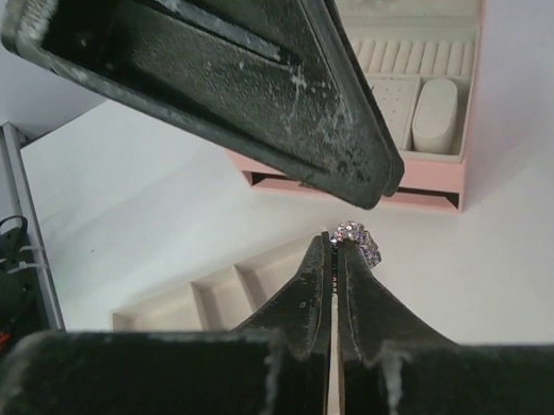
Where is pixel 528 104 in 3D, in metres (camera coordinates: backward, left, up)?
(-0.463, -0.274, 0.112)

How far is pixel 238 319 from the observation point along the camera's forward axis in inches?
17.12

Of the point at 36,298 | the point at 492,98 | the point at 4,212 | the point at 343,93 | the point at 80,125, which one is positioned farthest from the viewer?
the point at 80,125

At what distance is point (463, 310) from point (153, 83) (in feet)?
1.135

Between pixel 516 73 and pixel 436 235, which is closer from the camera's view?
pixel 436 235

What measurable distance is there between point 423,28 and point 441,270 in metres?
0.255

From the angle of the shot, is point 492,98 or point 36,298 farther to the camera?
point 36,298

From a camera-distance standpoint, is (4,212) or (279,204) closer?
(279,204)

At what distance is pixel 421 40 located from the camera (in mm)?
461

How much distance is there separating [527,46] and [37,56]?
557mm

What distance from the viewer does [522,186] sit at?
41.7 centimetres

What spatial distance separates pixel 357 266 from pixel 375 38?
428 millimetres

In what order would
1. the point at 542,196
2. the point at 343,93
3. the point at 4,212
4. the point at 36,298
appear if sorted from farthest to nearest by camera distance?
the point at 4,212, the point at 36,298, the point at 542,196, the point at 343,93

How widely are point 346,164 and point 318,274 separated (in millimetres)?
27

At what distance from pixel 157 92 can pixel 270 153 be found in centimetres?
3.0

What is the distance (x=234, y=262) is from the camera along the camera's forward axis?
474 millimetres

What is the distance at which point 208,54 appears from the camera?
107 mm

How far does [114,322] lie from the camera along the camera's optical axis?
45.1cm

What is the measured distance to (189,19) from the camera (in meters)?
0.105

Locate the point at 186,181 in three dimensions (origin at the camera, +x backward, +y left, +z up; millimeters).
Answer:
(-552, 101, 31)

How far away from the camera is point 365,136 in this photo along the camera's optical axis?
100mm

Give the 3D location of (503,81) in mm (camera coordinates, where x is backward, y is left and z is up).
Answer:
(-491, -259, 145)

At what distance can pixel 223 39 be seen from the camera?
0.106 m
